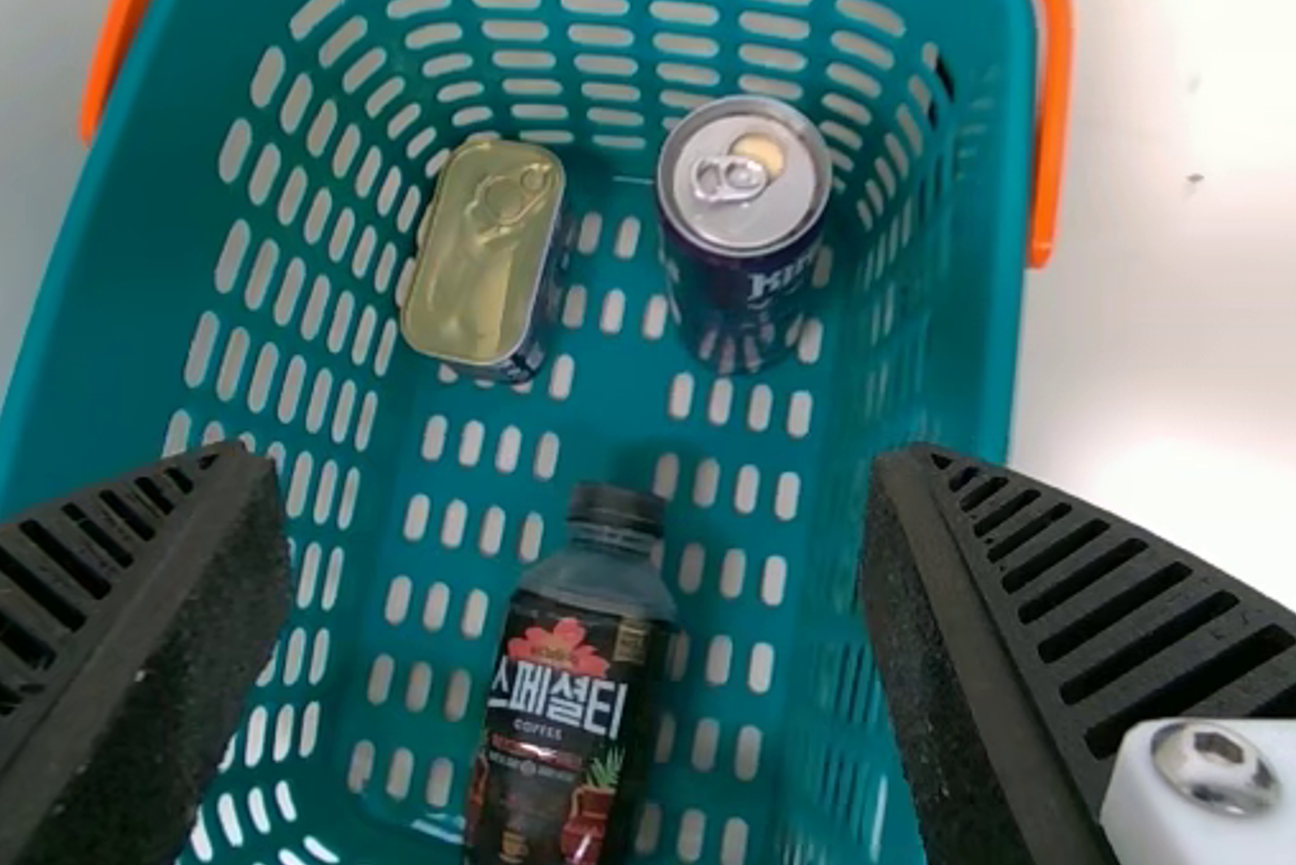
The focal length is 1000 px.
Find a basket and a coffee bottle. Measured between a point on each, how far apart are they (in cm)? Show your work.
Basket: at (108, 371), depth ≈ 28.8 cm
Coffee bottle: at (559, 754), depth ≈ 35.9 cm
Offset across the image ≈ 18.6 cm
Depth offset = 35.9 - 28.8 = 7.1 cm
Straight-line distance = sqrt(offset across the image^2 + depth offset^2) = sqrt(18.6^2 + 7.1^2) = 19.9 cm
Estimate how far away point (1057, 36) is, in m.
0.26
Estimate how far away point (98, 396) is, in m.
0.28
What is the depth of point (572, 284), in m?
0.47
